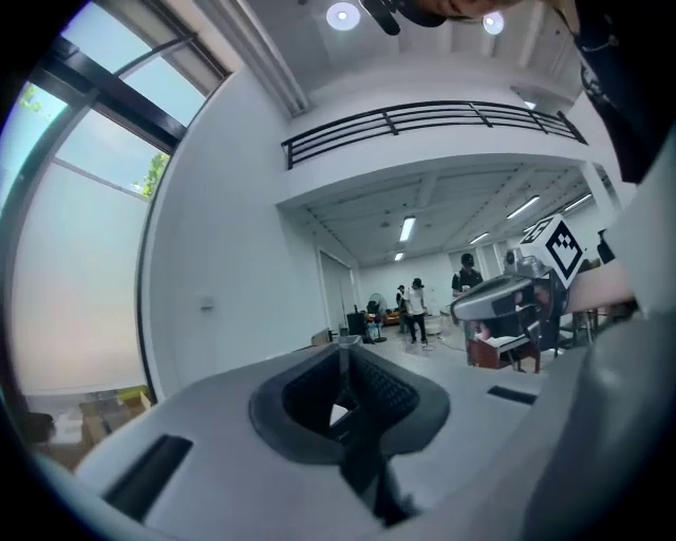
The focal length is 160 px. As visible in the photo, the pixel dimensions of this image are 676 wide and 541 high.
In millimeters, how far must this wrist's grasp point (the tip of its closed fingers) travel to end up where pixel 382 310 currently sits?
5156

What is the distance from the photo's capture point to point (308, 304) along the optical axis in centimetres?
217.0

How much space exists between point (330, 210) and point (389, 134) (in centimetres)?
145.1

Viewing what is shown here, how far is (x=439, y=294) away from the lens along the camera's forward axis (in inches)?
180.01

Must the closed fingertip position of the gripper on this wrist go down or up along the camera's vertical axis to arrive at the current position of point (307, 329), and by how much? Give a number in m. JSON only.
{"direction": "down", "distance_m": 0.734}

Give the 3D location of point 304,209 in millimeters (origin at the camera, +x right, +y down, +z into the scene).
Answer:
(-519, -930, 2362)

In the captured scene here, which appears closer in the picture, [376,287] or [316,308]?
[316,308]

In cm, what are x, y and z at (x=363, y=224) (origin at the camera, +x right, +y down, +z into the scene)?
(53.8, -92.9, 319.7)

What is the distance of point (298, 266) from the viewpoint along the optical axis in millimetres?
2091

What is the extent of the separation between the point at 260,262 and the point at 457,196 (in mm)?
3410

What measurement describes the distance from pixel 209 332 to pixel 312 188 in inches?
65.19

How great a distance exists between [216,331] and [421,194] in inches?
117.55

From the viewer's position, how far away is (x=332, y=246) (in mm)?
3714

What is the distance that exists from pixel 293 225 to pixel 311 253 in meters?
0.597

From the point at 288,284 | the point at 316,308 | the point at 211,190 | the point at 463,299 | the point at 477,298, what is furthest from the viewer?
the point at 316,308

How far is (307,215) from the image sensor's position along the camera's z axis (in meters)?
2.456

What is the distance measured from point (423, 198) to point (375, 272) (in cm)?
317.8

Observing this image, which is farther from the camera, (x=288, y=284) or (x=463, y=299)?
(x=288, y=284)

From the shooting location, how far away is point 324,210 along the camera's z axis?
256.6 centimetres

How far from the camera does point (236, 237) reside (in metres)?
1.157

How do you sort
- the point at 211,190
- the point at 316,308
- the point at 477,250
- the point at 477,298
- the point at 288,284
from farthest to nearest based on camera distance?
the point at 477,250, the point at 316,308, the point at 288,284, the point at 211,190, the point at 477,298

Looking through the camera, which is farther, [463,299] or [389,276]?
[389,276]

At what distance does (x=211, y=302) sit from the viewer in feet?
2.845

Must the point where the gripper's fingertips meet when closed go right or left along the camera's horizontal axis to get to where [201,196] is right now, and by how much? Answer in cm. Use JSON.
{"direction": "left", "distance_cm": 97.8}

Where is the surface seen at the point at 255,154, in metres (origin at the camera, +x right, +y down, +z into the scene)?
(-0.950, -1.316, 1.465)

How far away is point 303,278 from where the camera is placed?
2.175 meters

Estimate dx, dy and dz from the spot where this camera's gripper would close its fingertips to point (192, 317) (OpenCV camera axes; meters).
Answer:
(-0.863, 0.232, 0.609)
